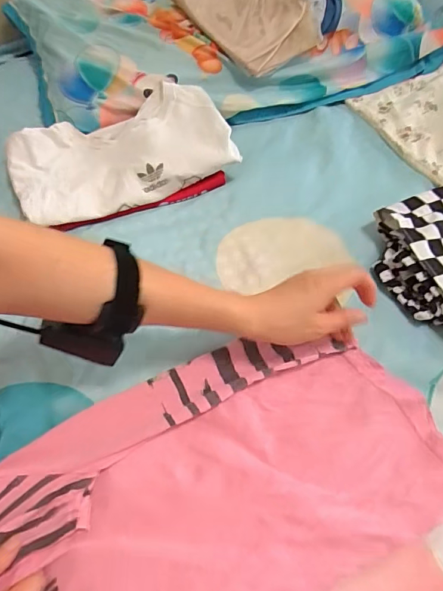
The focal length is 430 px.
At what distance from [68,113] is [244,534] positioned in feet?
1.997

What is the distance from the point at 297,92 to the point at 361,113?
119 millimetres

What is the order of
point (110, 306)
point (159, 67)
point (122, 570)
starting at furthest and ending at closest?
point (159, 67)
point (122, 570)
point (110, 306)

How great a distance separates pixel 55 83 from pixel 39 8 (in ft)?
0.650

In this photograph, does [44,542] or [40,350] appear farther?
[40,350]

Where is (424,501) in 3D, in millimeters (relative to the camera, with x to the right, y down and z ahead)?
(159, 160, 371)

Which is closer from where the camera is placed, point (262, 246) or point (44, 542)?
point (44, 542)

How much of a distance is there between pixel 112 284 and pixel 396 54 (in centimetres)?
71.3

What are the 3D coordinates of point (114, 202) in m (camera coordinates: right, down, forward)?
(-0.141, -0.124, 0.543)

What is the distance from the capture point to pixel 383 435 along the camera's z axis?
404 millimetres

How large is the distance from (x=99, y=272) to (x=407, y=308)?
343 mm

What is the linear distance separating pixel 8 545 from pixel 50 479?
53 millimetres

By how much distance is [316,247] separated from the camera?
0.536m

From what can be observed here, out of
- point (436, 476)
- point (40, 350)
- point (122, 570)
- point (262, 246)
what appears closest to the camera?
point (122, 570)

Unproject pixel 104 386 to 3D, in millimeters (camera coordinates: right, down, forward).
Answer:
(-115, 85, 419)

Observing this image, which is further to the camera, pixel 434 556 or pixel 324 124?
pixel 324 124

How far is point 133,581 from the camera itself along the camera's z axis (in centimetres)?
34.0

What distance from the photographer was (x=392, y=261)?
503mm

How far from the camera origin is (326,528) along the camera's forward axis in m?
0.359

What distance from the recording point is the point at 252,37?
68.9cm

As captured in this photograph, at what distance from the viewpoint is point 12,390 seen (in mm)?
438

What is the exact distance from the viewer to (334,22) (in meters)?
0.702

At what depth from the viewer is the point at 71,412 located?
40.7 cm
